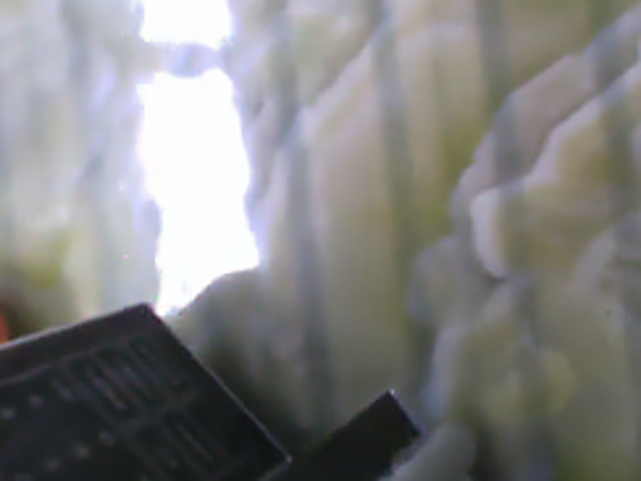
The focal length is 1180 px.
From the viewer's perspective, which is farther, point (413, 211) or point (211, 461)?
point (413, 211)

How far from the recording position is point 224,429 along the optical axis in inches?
15.92

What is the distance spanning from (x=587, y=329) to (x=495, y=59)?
0.330 ft

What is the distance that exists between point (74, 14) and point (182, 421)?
16.8 centimetres

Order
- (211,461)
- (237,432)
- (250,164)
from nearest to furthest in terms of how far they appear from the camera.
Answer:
1. (211,461)
2. (237,432)
3. (250,164)

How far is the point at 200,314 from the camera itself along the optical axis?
1.508 feet

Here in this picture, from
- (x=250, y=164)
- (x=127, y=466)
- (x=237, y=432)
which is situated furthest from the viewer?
(x=250, y=164)

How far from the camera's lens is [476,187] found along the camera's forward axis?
41.7cm

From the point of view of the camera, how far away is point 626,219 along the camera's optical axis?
15.73 inches

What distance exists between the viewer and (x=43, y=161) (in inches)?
18.72

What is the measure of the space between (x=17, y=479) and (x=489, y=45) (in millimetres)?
206

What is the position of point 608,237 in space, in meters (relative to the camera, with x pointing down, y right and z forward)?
(-0.001, 0.099, 0.402)

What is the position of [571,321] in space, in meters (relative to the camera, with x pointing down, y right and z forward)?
(0.029, 0.087, 0.410)

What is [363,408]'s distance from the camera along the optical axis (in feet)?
1.446

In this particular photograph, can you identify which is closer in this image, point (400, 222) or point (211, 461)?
point (211, 461)

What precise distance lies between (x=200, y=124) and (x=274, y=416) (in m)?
0.112

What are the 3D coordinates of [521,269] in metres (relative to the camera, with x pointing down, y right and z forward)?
(0.010, 0.070, 0.414)

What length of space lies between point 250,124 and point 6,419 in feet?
0.500

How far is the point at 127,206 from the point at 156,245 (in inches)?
0.73

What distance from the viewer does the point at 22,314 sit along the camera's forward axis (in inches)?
19.09

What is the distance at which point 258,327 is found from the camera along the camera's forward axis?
1.484 ft

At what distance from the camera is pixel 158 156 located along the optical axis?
18.06 inches

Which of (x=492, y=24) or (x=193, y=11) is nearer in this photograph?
(x=492, y=24)
